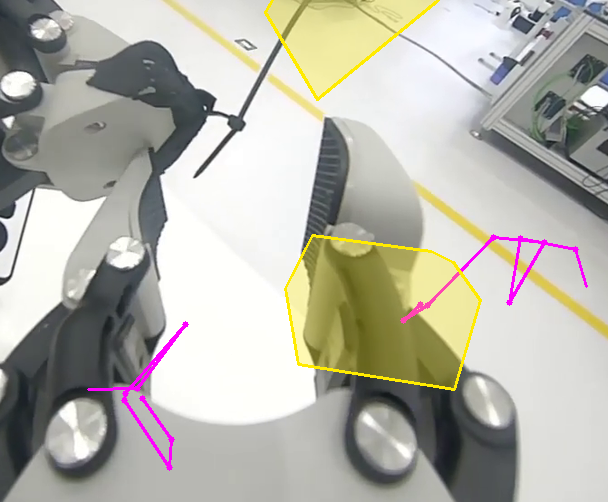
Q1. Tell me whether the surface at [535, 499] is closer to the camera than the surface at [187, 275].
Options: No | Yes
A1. No

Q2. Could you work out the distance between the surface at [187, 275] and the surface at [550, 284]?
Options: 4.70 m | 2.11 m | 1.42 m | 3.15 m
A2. 2.11 m

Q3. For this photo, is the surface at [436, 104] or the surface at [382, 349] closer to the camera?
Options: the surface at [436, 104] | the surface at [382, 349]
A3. the surface at [382, 349]

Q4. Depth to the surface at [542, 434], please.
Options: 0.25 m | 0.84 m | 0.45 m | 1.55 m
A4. 1.55 m

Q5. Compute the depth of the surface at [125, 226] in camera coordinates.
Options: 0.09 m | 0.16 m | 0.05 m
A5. 0.09 m

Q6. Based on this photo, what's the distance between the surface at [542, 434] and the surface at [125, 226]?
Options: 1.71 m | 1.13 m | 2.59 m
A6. 1.71 m

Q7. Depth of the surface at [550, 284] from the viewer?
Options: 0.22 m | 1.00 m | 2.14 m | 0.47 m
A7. 2.14 m

